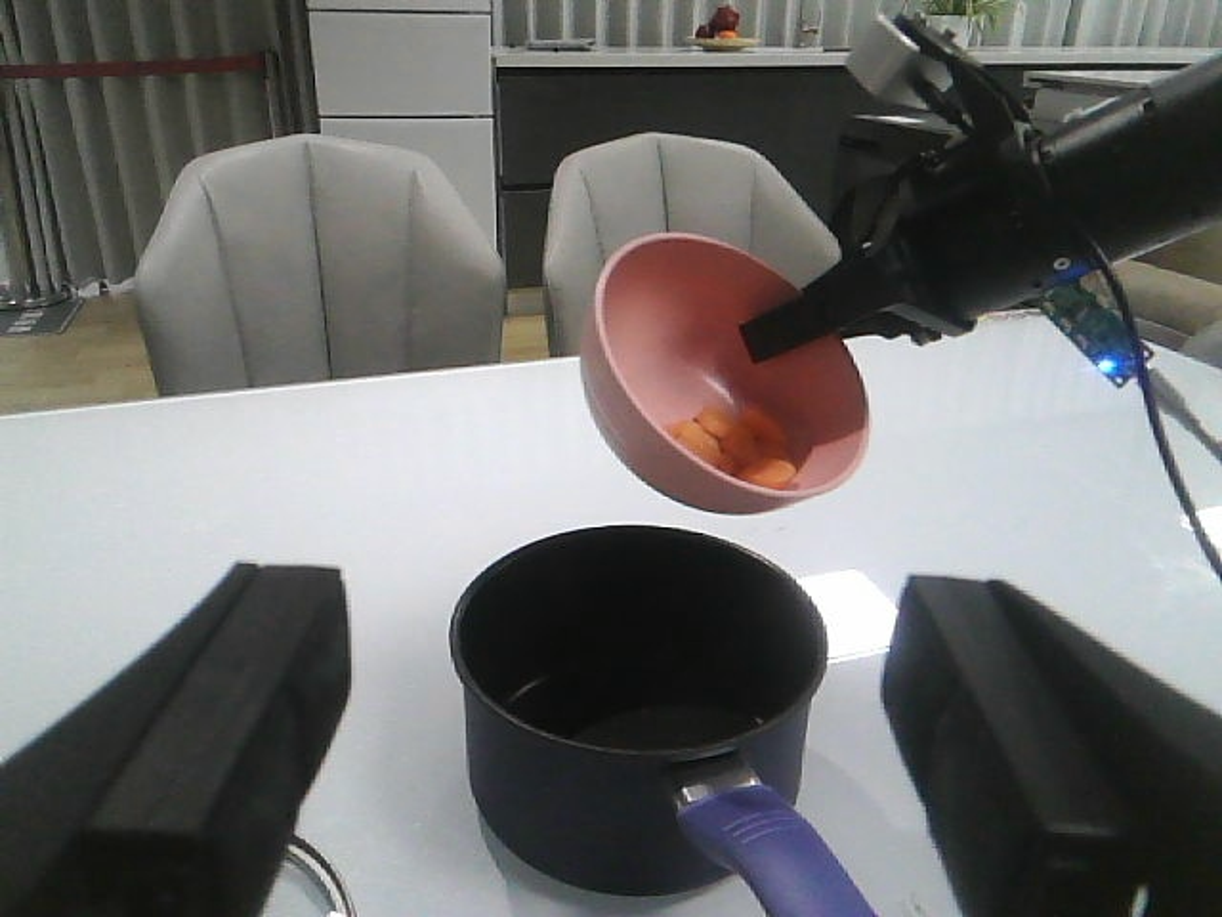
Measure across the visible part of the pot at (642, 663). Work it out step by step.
True span ≈ 14.8 cm
Edges: (468, 758), (808, 710)
Apparent span = √((808 - 468)² + (758 - 710)²) = 343 px
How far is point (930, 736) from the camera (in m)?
0.101
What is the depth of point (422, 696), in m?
0.505
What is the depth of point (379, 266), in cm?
135.6
